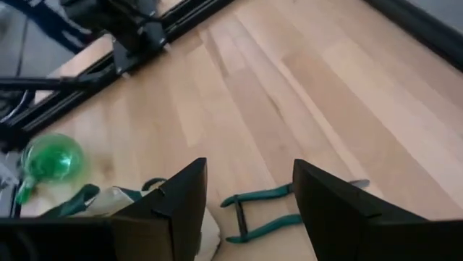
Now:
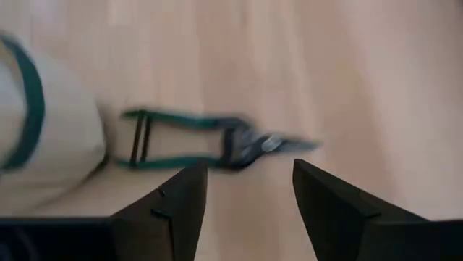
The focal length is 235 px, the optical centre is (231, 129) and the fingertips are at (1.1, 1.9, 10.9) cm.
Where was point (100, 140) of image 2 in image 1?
[217, 227]
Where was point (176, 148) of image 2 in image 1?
[266, 218]
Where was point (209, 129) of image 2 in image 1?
[284, 194]
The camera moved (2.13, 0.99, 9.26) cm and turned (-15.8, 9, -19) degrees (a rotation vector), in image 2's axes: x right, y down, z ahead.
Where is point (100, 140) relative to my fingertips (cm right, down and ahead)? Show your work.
Same point in image 1: (217, 227)
Lens distortion: small
Corrected for the turn = (217, 227) rotated by (15.8, -9, 19) degrees = (162, 145)
Parallax in x = 162 - 100 = 62 px
Pixels from centre = 162 - 231 = -69 px
Depth = (focal length * move right - pixels from centre * move ahead) / parallax = (235 * 2.13 - (-69) * 9.26) / 62 = (500.55 - (-638.94)) / 62 = 1139.49 / 62 = 18.4 cm
Right of the camera = (x - centre x) * depth / focal length = (100 - 231) * 18.4 / 235 = -10.3 cm
Down from the camera = (y - centre y) * depth / focal length = (140 - 129) * 18.4 / 235 = 0.9 cm
From the fingertips = (right, down, depth) - fingertips = (-10.3, 0.9, 18.4) - (1.1, 1.9, 10.9) = (-11.4, -1.0, 7.5) cm
If I closed now, would that point be between the fingertips? no
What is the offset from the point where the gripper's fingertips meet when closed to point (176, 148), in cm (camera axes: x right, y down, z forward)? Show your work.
Same point in image 1: (266, 218)
Lens distortion: small
Corrected for the turn = (266, 218) rotated by (15.8, -9, 19) degrees = (210, 150)
Parallax in x = 210 - 176 = 34 px
Pixels from centre = 210 - 231 = -21 px
Depth = (focal length * move right - pixels from centre * move ahead) / parallax = (235 * 2.13 - (-21) * 9.26) / 34 = (500.55 - (-194.46)) / 34 = 695.01 / 34 = 20.4 cm
Right of the camera = (x - centre x) * depth / focal length = (176 - 231) * 20.4 / 235 = -4.8 cm
Down from the camera = (y - centre y) * depth / focal length = (148 - 129) * 20.4 / 235 = 1.6 cm
From the fingertips = (right, down, depth) - fingertips = (-4.8, 1.6, 20.4) - (1.1, 1.9, 10.9) = (-5.9, -0.3, 9.5) cm
If I closed now, would that point be between the fingertips? no
